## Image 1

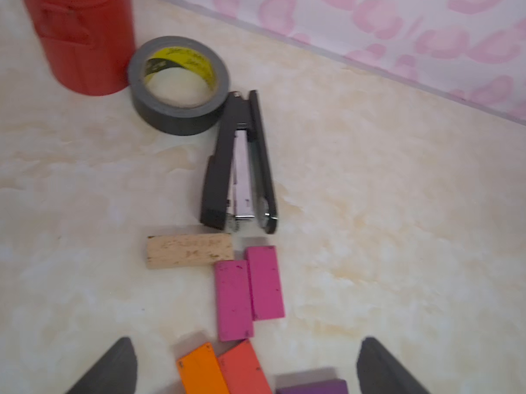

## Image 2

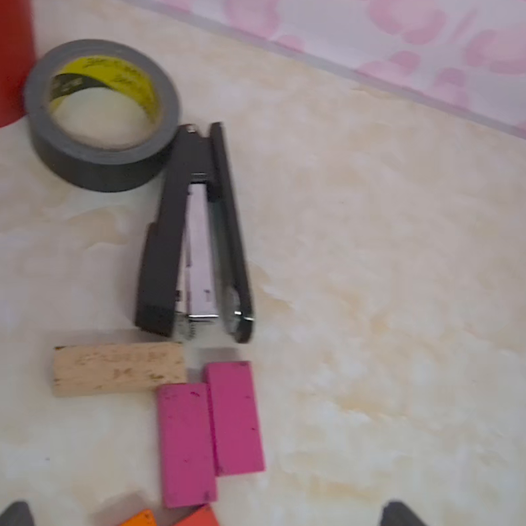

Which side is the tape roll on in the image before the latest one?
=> Left
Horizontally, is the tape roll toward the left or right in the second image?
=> Left
